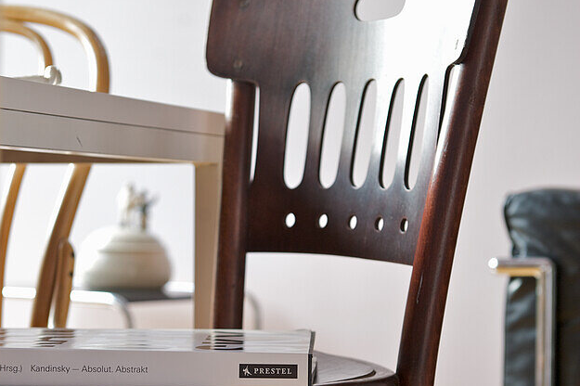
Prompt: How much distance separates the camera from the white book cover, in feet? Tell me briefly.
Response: 5.3 feet.

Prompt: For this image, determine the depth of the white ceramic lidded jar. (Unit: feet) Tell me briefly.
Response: 11.1 feet or so.

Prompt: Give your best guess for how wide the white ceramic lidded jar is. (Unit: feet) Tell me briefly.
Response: Just about 0.6 feet.

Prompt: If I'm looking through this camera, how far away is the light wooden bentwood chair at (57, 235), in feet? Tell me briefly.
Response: 7.1 feet or so.

